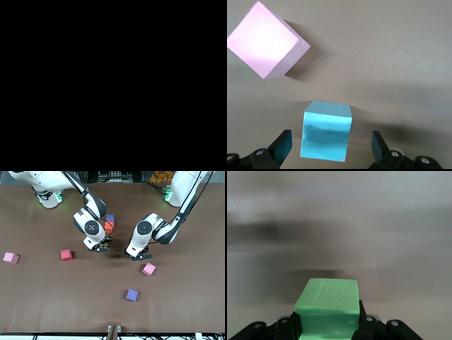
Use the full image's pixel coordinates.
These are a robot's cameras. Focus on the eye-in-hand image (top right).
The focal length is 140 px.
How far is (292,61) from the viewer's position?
189 mm

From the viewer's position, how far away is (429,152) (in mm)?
235

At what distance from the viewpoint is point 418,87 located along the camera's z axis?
0.219 m

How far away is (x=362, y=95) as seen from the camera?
22.1 cm

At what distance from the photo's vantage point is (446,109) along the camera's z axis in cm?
22.5

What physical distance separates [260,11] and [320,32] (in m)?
0.082

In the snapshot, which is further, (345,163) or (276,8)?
(345,163)

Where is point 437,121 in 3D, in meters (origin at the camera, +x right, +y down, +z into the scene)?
(0.163, 0.059, 0.227)

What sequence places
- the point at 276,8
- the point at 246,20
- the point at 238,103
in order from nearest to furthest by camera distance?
1. the point at 246,20
2. the point at 276,8
3. the point at 238,103

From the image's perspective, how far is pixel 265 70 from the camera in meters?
0.156

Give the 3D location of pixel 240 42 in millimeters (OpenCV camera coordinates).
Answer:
(-111, -49, 151)

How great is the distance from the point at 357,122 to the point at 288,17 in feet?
0.642

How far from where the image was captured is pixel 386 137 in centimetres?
23.2

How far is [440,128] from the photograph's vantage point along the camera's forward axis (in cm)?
22.9

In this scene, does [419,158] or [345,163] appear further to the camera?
[345,163]

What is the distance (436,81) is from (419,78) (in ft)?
0.092

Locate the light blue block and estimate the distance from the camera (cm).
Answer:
(327, 135), 17.1 cm

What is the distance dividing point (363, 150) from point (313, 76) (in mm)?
153
